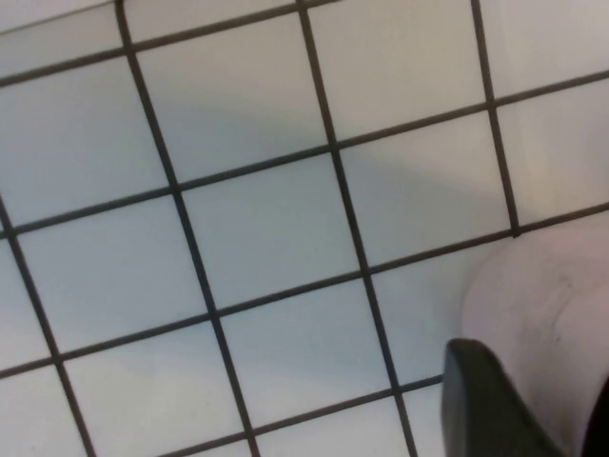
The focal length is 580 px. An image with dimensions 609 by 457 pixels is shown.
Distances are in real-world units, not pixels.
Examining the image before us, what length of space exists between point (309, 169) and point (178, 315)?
0.070m

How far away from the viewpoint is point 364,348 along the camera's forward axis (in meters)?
0.216

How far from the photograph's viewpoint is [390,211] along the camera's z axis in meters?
0.210

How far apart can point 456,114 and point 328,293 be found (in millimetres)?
77

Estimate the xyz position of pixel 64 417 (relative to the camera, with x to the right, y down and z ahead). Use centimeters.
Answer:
(-8.7, 6.6, 21.0)

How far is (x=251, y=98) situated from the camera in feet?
0.654

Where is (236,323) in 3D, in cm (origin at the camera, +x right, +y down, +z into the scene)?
(-2.6, 3.2, 21.0)

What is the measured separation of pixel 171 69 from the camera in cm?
19.3

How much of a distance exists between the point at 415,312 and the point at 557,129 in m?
0.081

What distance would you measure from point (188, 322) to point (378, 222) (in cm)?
7.7

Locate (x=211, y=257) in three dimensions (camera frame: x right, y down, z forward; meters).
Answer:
(-0.034, 0.008, 0.207)

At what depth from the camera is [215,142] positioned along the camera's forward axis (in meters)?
0.200

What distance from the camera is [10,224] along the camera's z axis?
0.193m

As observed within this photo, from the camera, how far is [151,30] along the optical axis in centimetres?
18.8

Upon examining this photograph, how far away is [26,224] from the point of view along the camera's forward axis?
0.194m

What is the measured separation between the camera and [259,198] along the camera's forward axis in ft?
0.677

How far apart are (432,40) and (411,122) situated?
0.028 m

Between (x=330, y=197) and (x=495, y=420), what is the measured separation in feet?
0.432
